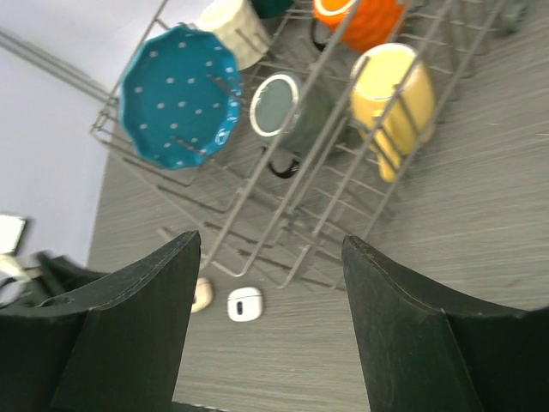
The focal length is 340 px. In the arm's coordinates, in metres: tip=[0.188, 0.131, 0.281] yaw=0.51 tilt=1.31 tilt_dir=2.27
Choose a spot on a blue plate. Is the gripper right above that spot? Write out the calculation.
Blue plate: at (172, 103)
Where the gripper would land: (419, 299)
Offset right in the picture ≈ -0.247 m
Offset up in the picture ≈ 0.261 m
Picture right, in the arm's axes = (cos(yaw), sin(yaw)) = (cos(0.51), sin(0.51)) = (0.873, 0.488)
Picture up, in the arm's axes = (-sin(yaw), cos(yaw)) = (-0.488, 0.873)
Move = offset right × picture right + offset up × picture up = -0.247 × (0.873, 0.488) + 0.261 × (-0.488, 0.873) = (-0.343, 0.107) m
Target = tip + move = (0.188, 0.131) + (-0.343, 0.107) = (-0.155, 0.238) m
Length of the move = √((-0.343)² + 0.107²) = 0.359 m
Lined up (within 0.02 m)? 0.359 ≥ 0.02, so no
